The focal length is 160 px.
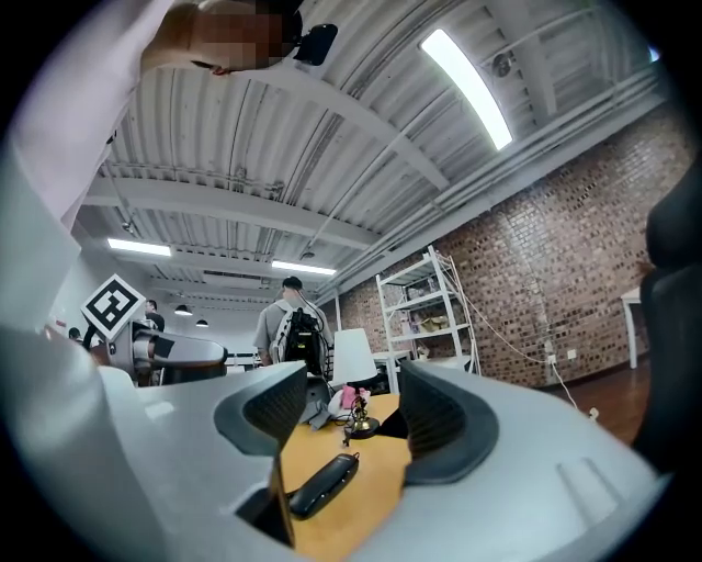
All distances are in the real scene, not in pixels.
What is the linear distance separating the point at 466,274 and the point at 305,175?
253.4 cm

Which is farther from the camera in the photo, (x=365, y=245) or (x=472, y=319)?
(x=365, y=245)

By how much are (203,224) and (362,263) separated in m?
3.174

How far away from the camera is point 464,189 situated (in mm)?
1729

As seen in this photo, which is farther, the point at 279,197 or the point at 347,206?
the point at 347,206

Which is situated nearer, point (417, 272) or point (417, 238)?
point (417, 272)

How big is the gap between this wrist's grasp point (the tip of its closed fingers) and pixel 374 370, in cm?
50.4

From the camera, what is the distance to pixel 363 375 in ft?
1.635

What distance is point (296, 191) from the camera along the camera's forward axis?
206.5cm

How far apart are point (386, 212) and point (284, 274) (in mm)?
2776

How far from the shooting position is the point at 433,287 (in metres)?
1.886

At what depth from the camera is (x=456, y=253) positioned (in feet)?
7.146

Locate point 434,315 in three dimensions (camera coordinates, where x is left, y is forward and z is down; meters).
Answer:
(-1.298, 2.368, 0.532)

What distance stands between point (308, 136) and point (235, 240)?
2.392 metres

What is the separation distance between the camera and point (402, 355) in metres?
2.538

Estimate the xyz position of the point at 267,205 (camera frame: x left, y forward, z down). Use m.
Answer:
(1.166, 2.028, -1.048)

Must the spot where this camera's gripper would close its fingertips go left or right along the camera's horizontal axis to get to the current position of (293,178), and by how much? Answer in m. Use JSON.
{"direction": "left", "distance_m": 0.732}

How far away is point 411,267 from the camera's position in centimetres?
211.9

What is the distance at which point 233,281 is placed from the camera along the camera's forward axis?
3666mm

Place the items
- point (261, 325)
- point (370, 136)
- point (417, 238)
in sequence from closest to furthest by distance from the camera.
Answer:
point (261, 325)
point (370, 136)
point (417, 238)

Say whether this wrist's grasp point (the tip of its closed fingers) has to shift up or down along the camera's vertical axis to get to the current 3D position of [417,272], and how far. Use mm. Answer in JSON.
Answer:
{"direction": "up", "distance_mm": 176}

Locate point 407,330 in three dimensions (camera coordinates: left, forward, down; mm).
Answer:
(-784, 2177, 692)

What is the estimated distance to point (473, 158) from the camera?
1.636 m

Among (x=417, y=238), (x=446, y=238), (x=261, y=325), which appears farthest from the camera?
(x=417, y=238)

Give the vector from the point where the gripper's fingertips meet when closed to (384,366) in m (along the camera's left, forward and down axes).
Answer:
(-0.530, 2.290, 1.279)

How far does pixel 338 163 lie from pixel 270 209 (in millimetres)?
1099

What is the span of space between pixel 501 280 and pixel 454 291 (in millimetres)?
637
